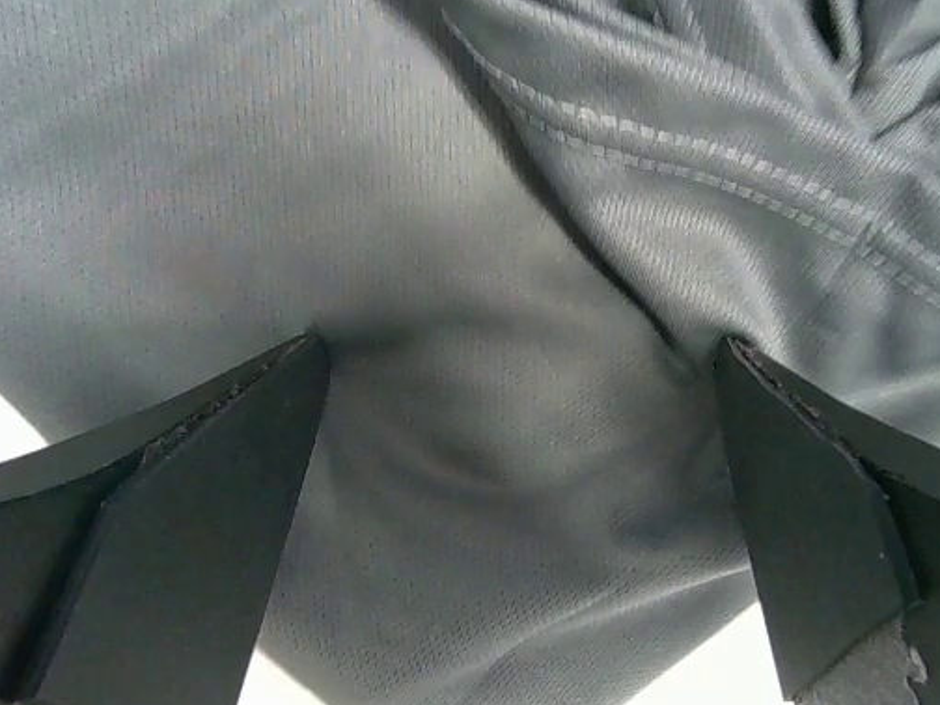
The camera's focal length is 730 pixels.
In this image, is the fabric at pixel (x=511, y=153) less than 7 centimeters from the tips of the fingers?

yes

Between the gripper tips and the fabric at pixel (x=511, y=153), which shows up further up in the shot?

the fabric at pixel (x=511, y=153)

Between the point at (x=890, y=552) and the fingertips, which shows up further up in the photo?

the fingertips

